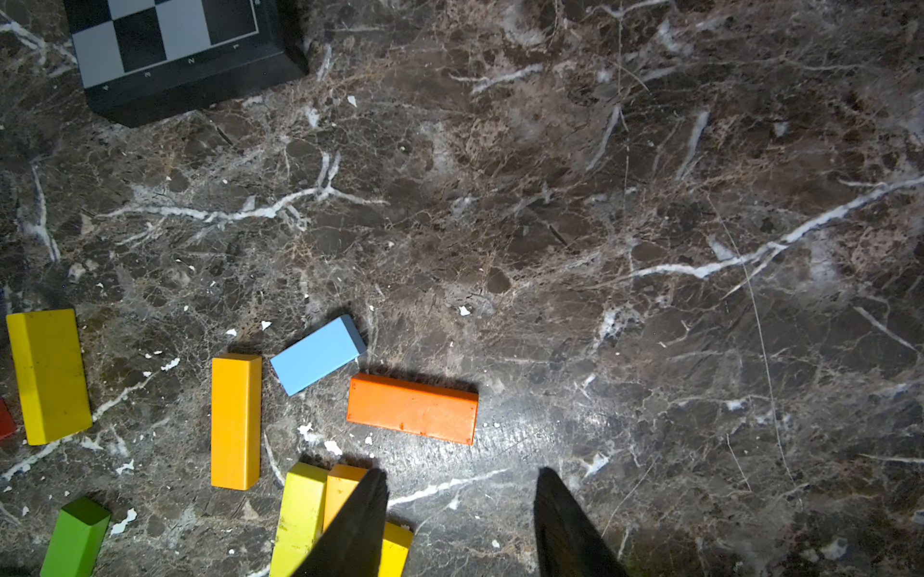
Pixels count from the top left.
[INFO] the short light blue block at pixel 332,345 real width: 1.1 in.
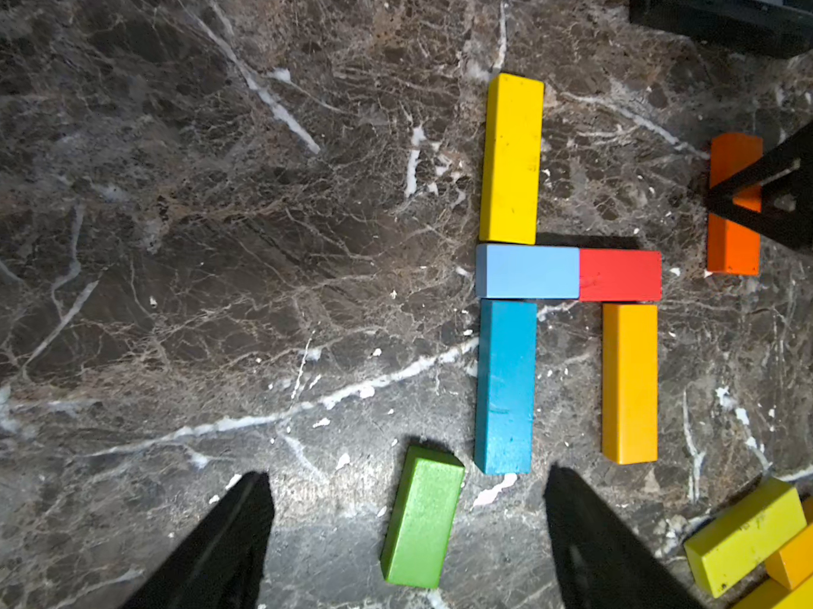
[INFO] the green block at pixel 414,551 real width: 1.3 in.
